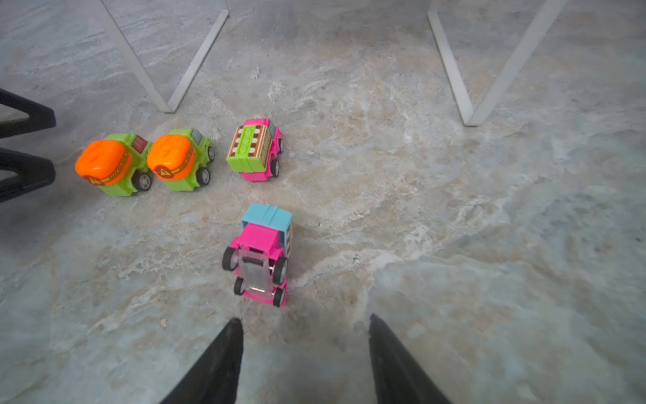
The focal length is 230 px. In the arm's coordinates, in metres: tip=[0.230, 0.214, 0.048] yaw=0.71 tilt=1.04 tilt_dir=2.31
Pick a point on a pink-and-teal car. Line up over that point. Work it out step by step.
Pink-and-teal car: at (256, 254)
Going straight down, the gripper lands at: (307, 337)
Offset right in the picture ≈ -0.022 m
Offset up in the picture ≈ 0.031 m
Picture right, in the arm's axes = (cos(yaw), sin(yaw)) = (cos(0.71), sin(0.71)) = (0.758, 0.652)
Picture up, in the arm's axes = (-sin(yaw), cos(yaw)) = (-0.652, 0.758)
Move = offset right × picture right + offset up × picture up = -0.022 × (0.758, 0.652) + 0.031 × (-0.652, 0.758) = (-0.037, 0.009) m
New position = tip + move = (0.230, 0.214) + (-0.037, 0.009) = (0.193, 0.223) m
Distance to move = √((-0.037)² + 0.009²) = 0.038 m
Lined up already (within 0.02 m)? 0.038 ≥ 0.02, so no
